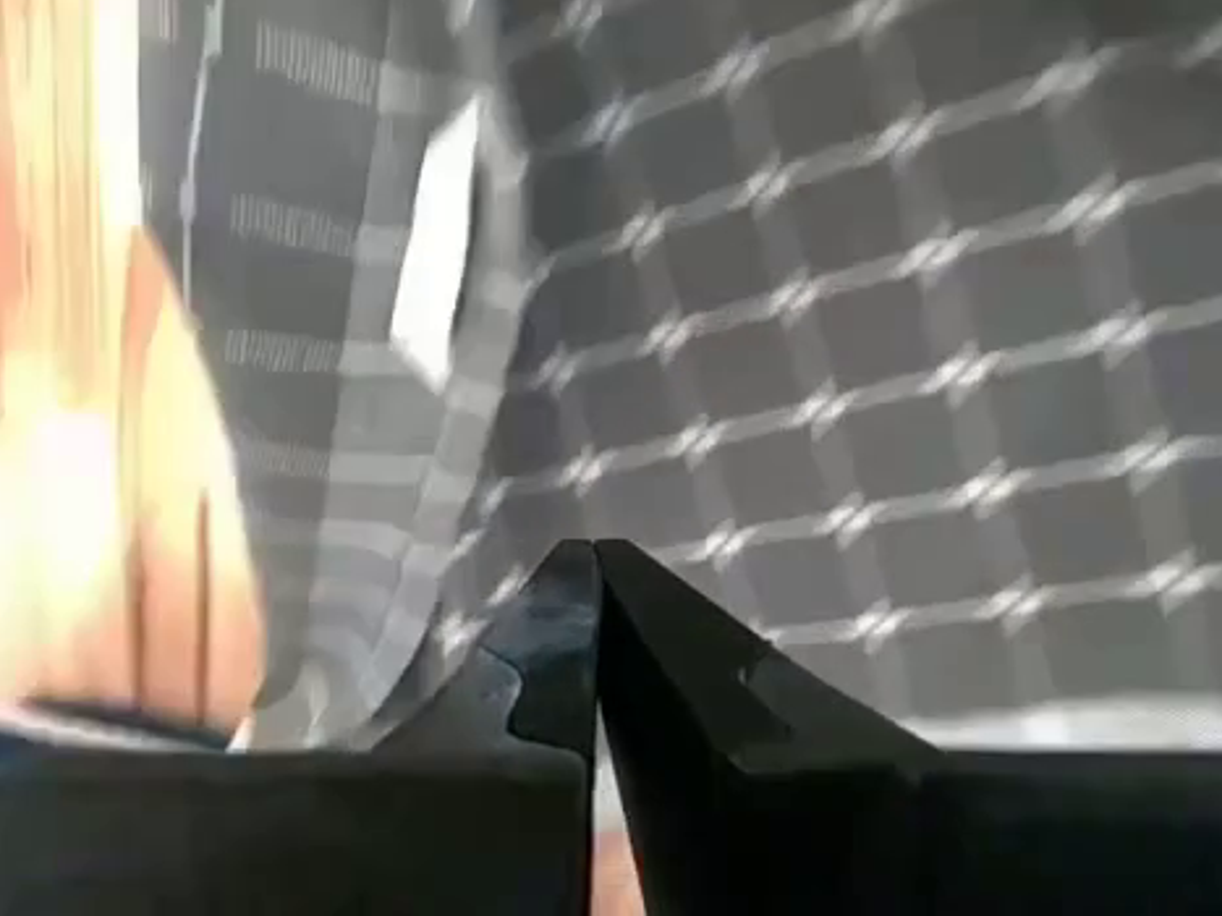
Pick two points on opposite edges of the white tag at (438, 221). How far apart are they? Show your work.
Physical size ≈ 7.1 cm
Edge pixels: (417, 370), (454, 119)
Size in the image = √((454 - 417)² + (370 - 119)²) = 254 px
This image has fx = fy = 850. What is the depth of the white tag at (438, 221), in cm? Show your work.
Depth = focal length · physical size / size in the image = 850 · 7.1 / 254 = 23.8 cm
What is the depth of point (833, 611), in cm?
21.6
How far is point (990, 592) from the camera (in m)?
0.202
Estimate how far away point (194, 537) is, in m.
0.311
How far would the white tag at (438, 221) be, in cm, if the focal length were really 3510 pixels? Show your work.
Depth = focal length · physical size / size in the image = 3510 · 7.1 / 254 = 98.1 cm
